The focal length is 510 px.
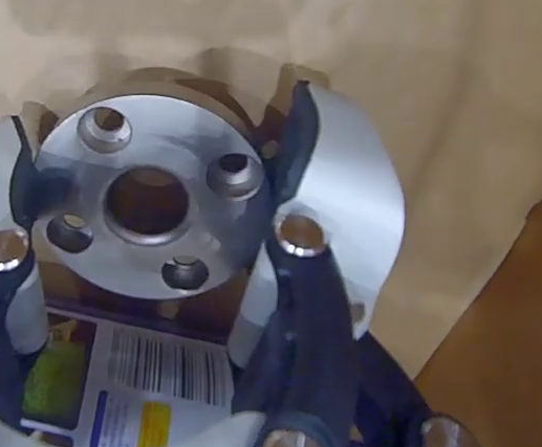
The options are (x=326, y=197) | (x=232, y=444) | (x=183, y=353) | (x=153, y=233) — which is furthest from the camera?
(x=183, y=353)

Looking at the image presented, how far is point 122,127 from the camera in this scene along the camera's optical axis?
0.340 ft

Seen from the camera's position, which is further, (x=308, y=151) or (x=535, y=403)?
(x=535, y=403)

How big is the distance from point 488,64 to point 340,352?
8.5cm

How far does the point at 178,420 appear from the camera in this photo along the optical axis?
121 millimetres

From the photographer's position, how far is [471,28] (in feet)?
0.398

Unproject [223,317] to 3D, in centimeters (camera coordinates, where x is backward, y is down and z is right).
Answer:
(-16.4, 2.9, -1.6)

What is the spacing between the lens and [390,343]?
0.180 metres

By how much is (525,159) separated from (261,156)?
0.249ft

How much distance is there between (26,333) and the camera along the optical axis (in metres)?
0.091

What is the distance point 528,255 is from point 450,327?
36 millimetres

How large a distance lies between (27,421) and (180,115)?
75mm

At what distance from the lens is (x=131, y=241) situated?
114 millimetres

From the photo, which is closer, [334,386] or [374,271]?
[334,386]

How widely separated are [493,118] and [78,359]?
0.118 m

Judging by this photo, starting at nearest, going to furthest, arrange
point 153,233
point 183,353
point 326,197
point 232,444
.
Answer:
point 232,444
point 326,197
point 153,233
point 183,353

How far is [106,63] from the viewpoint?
113mm

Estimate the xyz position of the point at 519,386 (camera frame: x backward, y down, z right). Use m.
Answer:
(-0.151, 0.040, 0.061)

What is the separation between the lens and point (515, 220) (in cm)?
15.5

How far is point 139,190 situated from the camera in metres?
0.115

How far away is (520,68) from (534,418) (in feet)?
0.276

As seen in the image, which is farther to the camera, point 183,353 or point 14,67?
point 183,353

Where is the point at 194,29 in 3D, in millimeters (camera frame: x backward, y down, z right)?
(-112, -44, -17)
